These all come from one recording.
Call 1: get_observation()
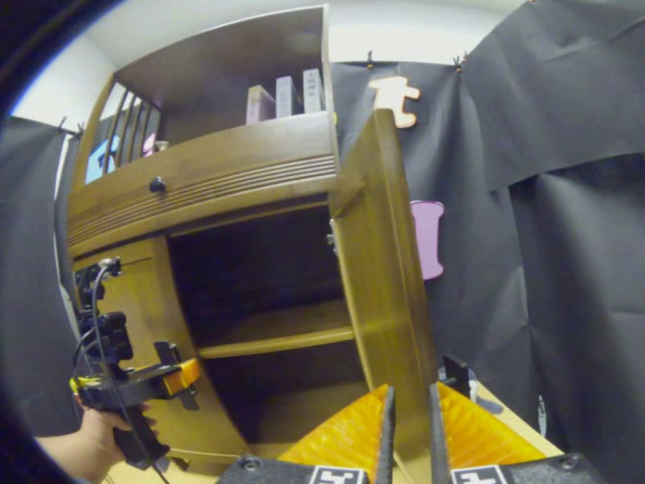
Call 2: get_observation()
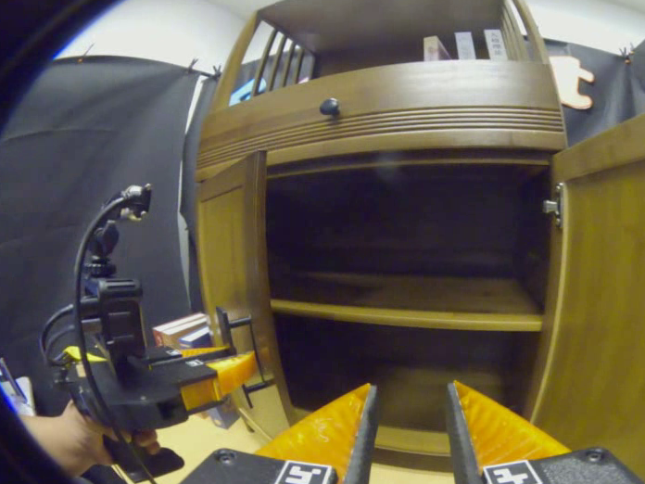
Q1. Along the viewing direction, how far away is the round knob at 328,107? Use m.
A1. 0.060 meters

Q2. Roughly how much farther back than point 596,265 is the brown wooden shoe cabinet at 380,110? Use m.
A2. 0.029 meters

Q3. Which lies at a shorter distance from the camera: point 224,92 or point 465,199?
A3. point 224,92

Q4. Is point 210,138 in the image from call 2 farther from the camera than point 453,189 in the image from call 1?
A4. no

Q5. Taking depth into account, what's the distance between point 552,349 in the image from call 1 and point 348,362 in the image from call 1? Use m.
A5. 0.115 meters

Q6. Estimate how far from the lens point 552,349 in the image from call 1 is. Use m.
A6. 0.114 meters

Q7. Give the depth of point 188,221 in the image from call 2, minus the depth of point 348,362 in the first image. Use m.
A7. 0.096 meters

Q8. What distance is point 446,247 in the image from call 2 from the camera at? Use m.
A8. 0.128 meters

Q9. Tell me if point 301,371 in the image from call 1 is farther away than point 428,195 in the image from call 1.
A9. no

